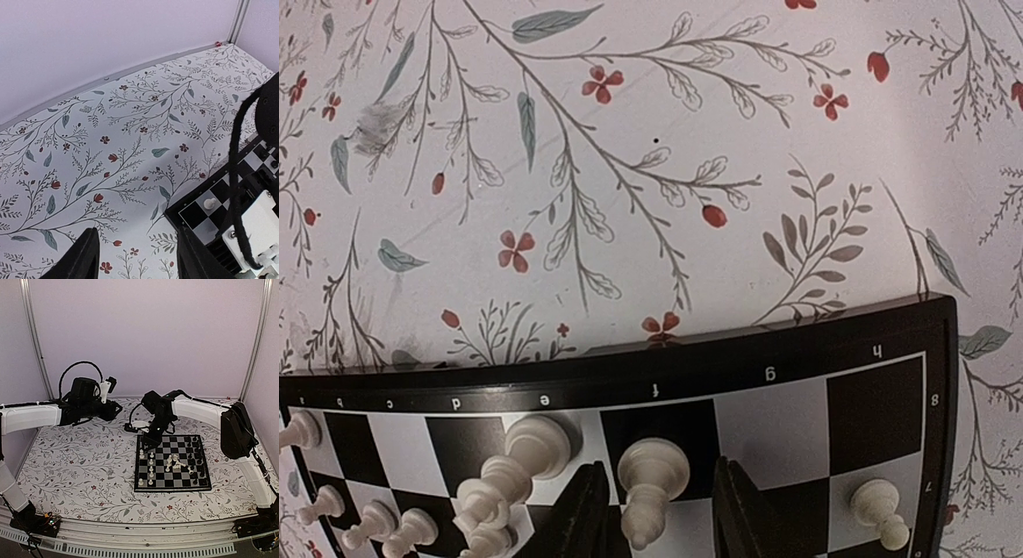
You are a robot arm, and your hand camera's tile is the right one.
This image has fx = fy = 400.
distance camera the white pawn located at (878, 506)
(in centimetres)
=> about 8.8 centimetres
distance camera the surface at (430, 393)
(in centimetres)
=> about 11.2 centimetres
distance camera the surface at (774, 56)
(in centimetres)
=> about 11.4 centimetres
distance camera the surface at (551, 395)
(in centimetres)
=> about 10.7 centimetres
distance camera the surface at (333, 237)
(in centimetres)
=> about 13.5 centimetres
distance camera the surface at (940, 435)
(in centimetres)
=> about 9.5 centimetres
